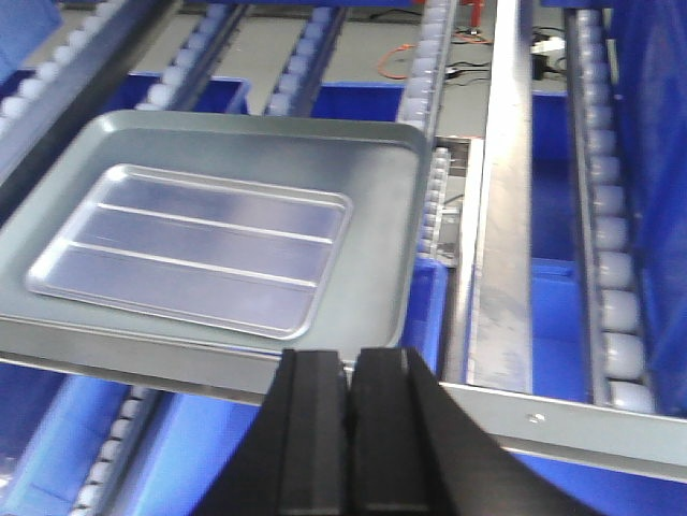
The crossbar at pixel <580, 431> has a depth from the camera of 314 mm.
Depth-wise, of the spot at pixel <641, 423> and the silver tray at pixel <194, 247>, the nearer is the spot at pixel <641, 423>.
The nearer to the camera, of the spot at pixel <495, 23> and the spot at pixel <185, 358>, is the spot at pixel <185, 358>.
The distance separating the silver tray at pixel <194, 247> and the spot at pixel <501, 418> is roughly 266 mm.
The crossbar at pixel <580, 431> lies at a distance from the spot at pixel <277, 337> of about 196 mm.
